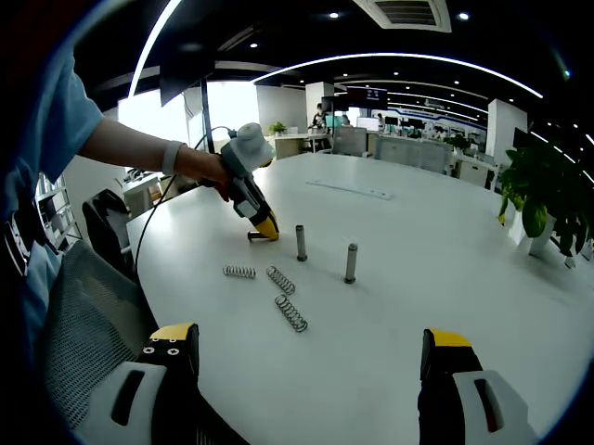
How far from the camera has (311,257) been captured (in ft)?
1.039

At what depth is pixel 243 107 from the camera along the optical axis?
3940mm

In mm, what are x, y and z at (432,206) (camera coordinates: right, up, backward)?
(363, 86, -473)

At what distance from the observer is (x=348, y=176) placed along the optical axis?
0.711m

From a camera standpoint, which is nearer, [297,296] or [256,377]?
[256,377]

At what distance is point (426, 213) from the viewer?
0.435 metres

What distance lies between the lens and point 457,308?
197 millimetres

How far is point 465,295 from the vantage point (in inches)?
8.33

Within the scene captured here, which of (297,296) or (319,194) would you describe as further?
(319,194)

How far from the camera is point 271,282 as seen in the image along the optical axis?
0.273 meters

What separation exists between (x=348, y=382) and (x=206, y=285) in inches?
9.31

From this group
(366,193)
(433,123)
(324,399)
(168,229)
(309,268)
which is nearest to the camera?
(324,399)

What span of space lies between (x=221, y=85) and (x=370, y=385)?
5267 mm

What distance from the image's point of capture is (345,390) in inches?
5.50

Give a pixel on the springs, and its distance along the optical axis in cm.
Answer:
(278, 281), 26.3 cm

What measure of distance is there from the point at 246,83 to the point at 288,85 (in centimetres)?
131.5

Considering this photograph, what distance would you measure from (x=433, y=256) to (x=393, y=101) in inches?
258.23

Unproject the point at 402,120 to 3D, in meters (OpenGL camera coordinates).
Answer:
(2.696, 3.222, -4.318)
